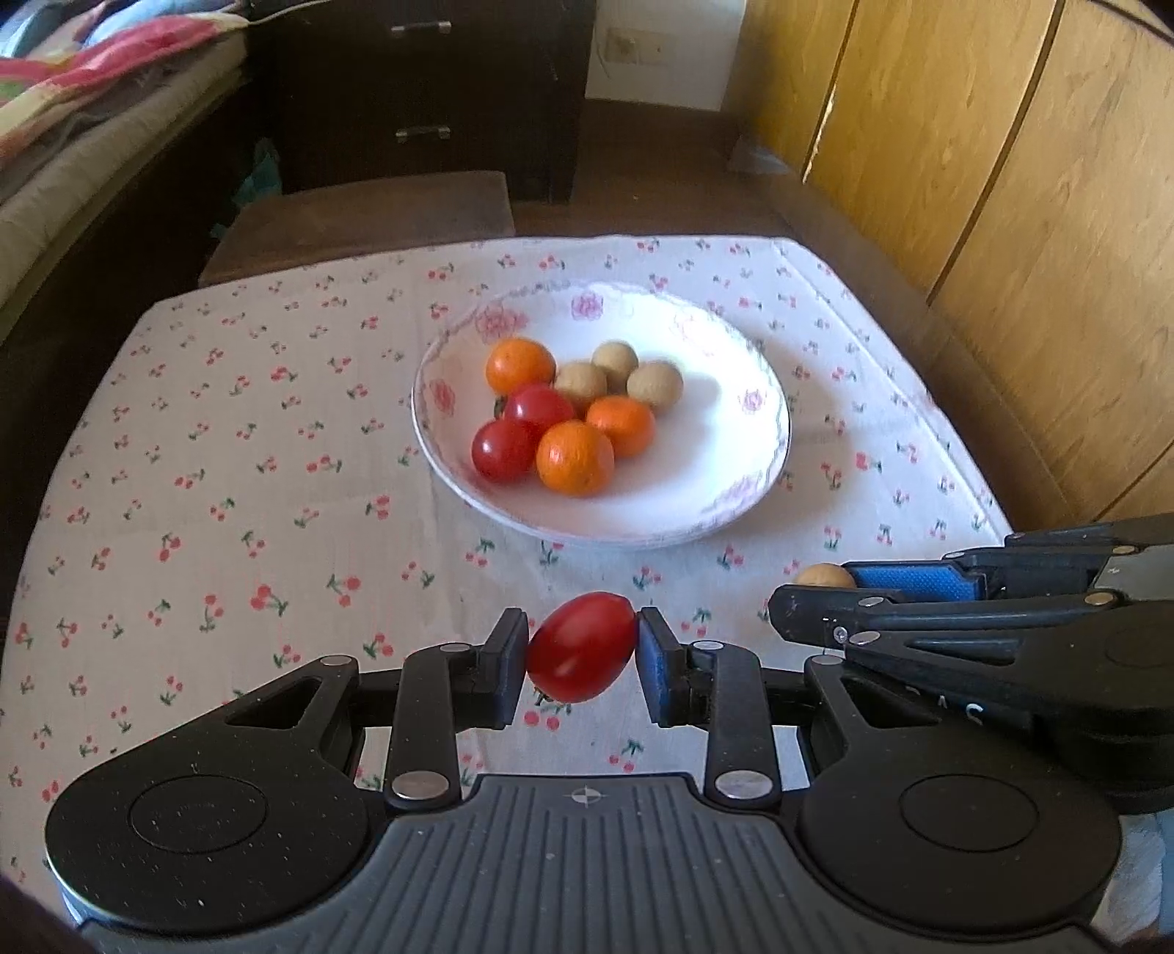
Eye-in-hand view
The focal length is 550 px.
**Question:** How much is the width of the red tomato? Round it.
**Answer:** about 4 cm

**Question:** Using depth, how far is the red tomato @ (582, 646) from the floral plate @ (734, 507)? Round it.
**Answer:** about 11 cm

